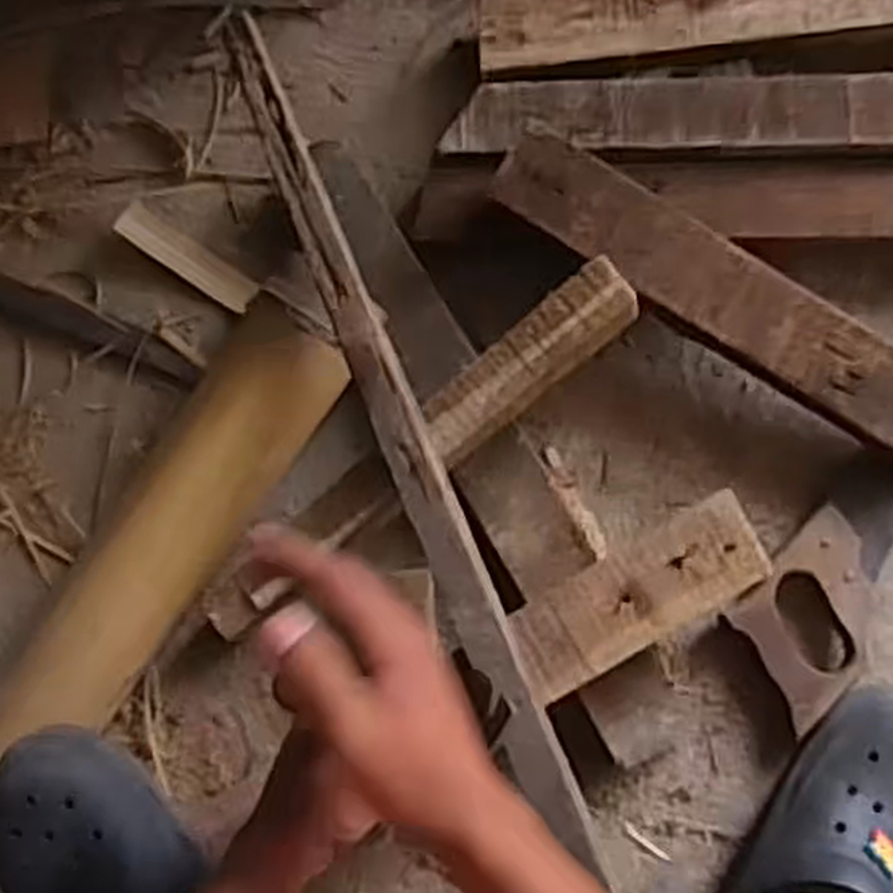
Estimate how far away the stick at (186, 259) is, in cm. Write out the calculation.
Edge pixels: (120, 214), (250, 304)
Physical size ~ 12.7 cm
Size in the image = sqrt((250 - 120)**2 + (304 - 214)**2) = 158 px
Focal length ~ 1040 px
Depth = focal length * physical size / size in the image = 1040 * 12.7 / 158 = 83.6 cm
